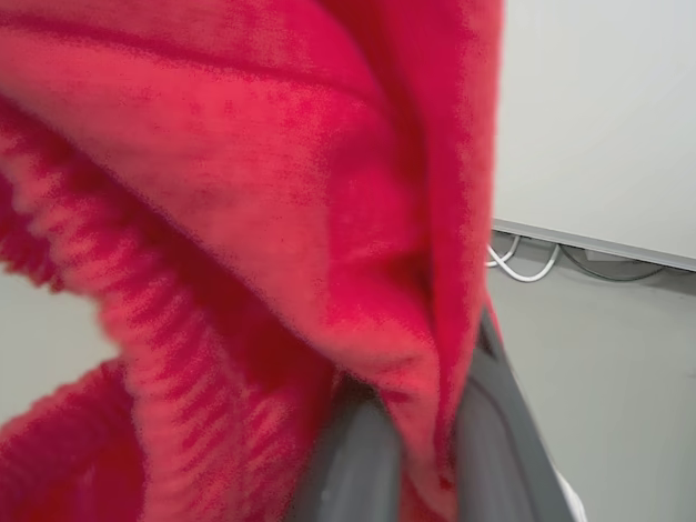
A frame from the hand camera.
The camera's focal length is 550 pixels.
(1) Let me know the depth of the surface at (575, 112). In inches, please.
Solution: 23.8
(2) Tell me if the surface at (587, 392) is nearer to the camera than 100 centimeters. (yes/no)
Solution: yes
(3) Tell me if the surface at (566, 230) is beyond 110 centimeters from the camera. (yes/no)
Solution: no
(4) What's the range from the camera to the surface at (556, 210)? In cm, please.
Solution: 70.0
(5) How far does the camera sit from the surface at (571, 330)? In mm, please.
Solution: 683
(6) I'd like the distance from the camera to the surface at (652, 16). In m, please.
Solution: 0.504
